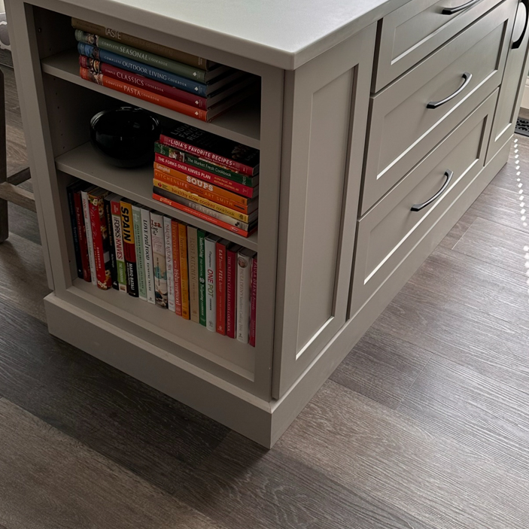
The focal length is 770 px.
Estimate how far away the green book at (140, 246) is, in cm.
167.8
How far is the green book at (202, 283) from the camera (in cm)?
160.3
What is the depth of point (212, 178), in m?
1.426
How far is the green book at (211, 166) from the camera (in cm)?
142.1
